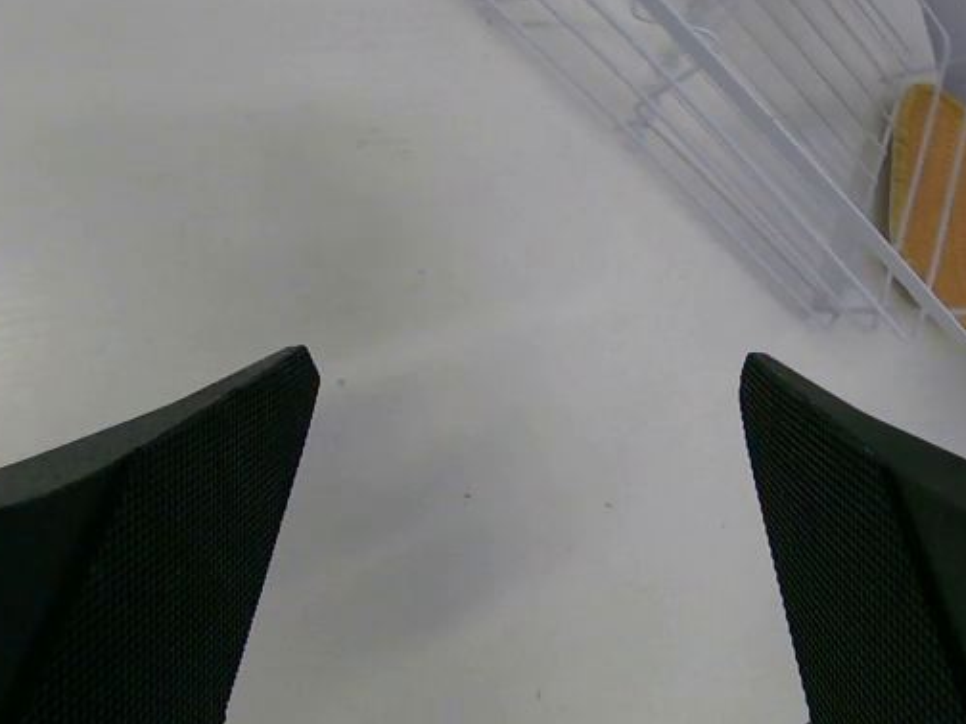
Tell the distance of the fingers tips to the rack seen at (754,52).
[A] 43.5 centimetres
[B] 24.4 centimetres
A
